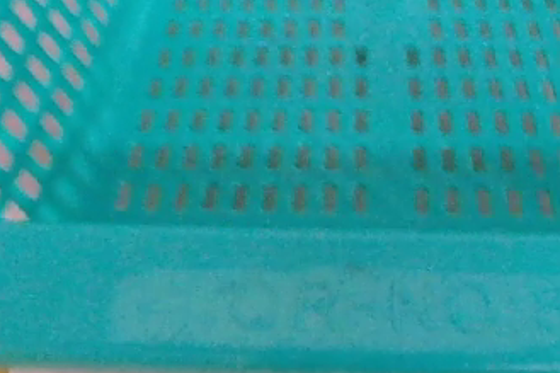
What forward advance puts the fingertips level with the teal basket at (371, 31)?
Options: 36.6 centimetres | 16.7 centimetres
16.7 centimetres
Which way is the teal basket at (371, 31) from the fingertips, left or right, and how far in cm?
1.7 centimetres right
